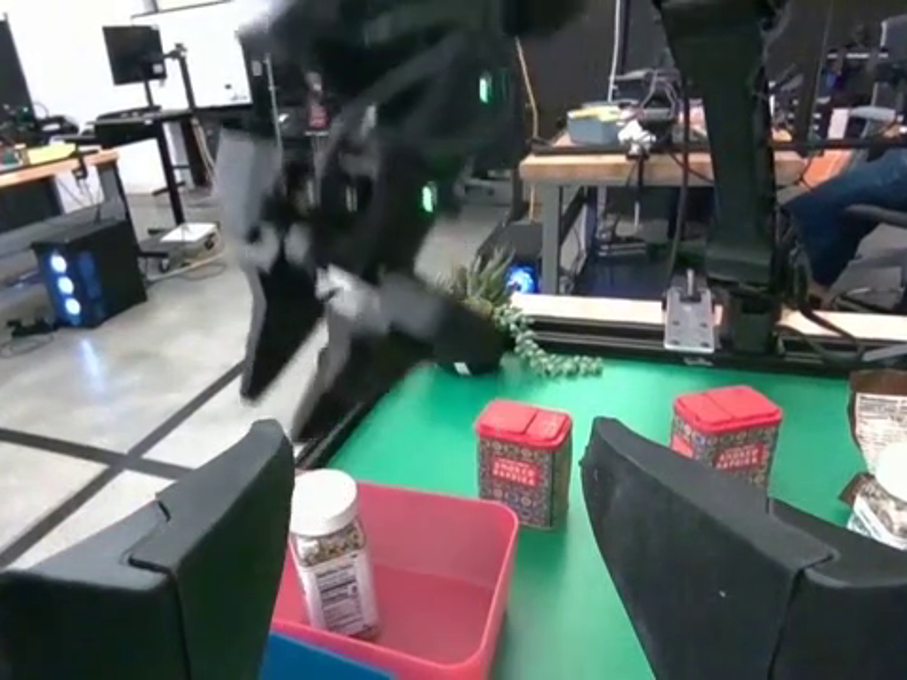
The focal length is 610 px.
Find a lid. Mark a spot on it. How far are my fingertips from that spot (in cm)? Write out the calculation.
Where the fingertips would meet: at (436, 451), depth ≈ 11.0 cm
Lid: at (325, 488), depth ≈ 38.3 cm
Forward = object depth − fingertip depth = 38.3 − 11.0 = 27.3 cm
Right of the fingertips ≈ -4.3 cm
Down from the fingertips ≈ 7.1 cm
Straight-line distance = √(forward² + right² + down²) = √(27.3² + (-4.3)² + 7.1²) = 28.5 cm
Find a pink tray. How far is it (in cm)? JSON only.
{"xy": [443, 537], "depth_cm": 43.7}
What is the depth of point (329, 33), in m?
0.258
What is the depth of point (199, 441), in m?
2.309
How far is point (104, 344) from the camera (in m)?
3.291
